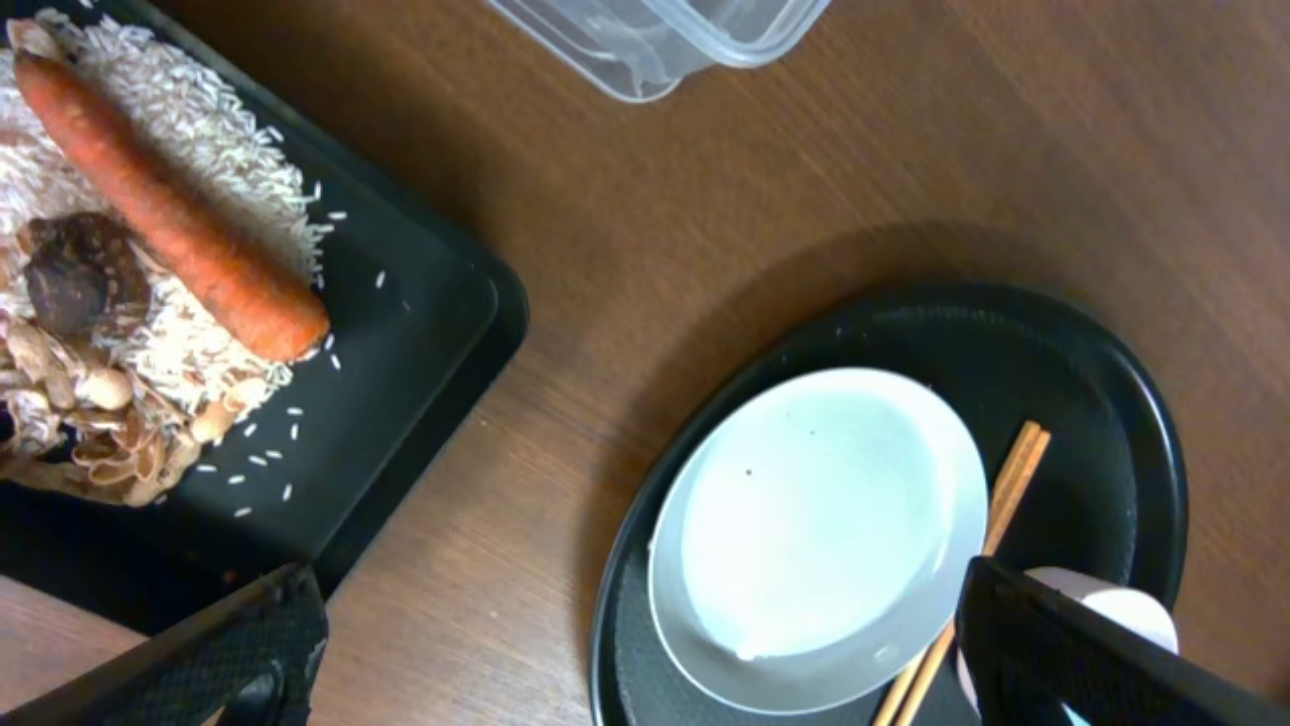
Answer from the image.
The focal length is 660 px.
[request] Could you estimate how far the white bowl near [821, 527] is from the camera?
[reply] about 34.3 centimeters
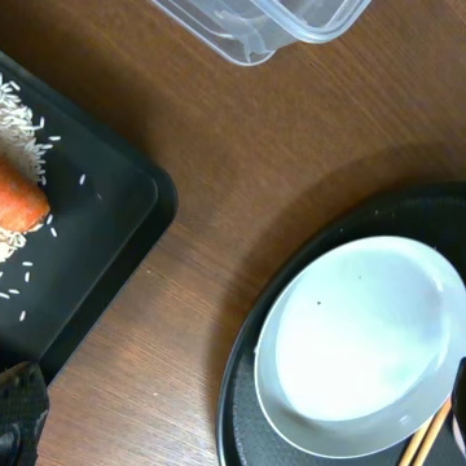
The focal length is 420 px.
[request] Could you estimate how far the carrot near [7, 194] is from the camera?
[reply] about 22.7 centimeters
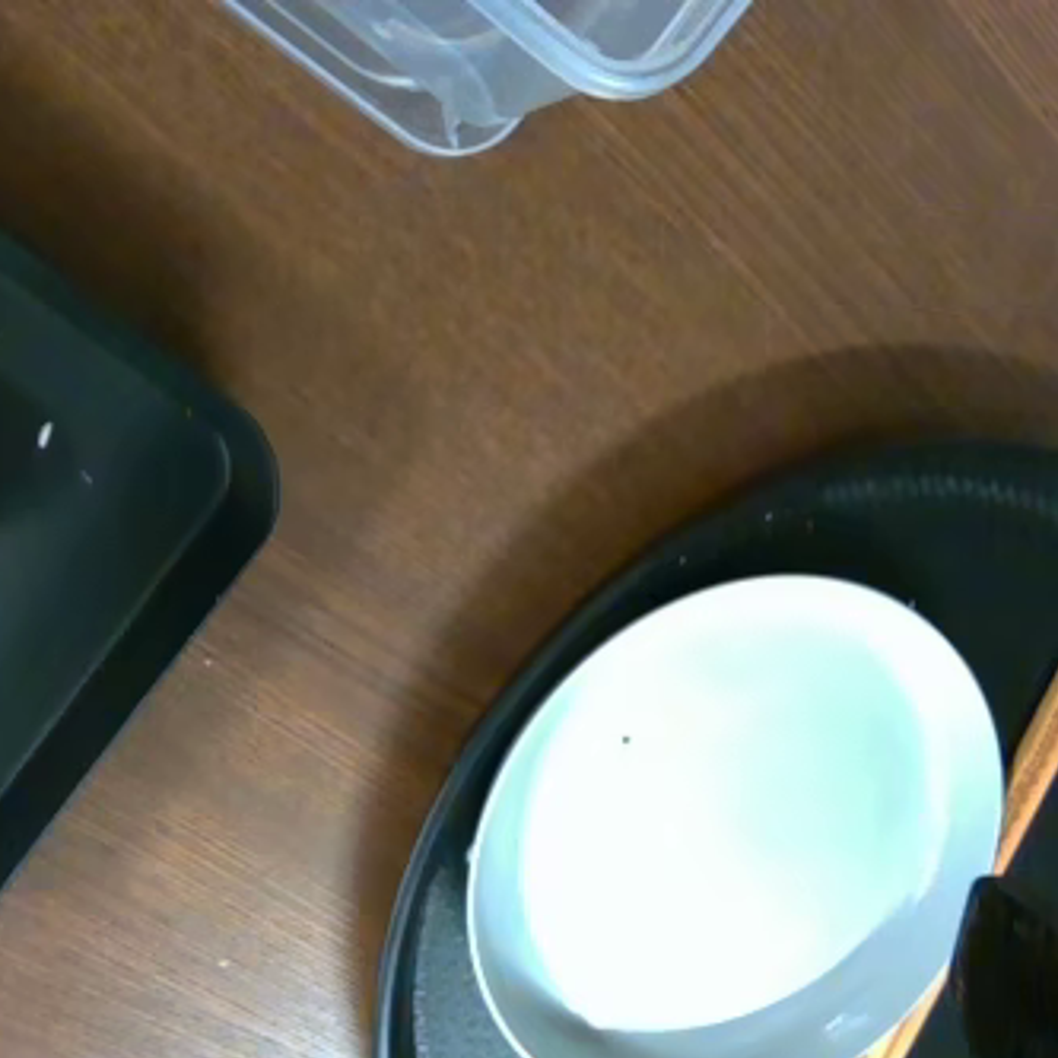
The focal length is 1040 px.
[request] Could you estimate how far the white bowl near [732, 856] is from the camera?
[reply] about 34.6 centimeters
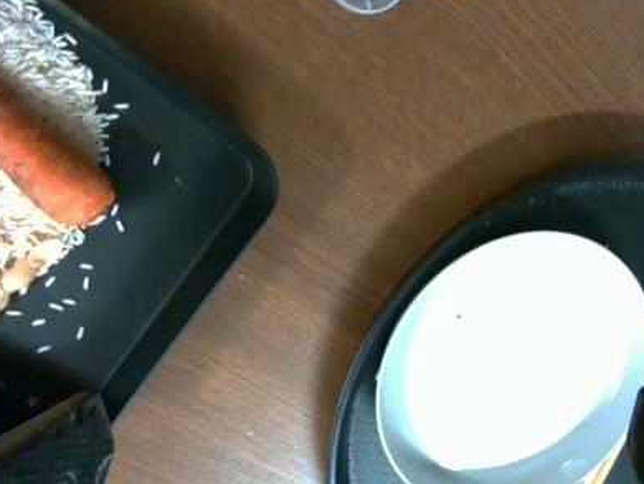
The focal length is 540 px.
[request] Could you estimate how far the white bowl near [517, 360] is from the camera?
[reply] about 34.3 centimeters
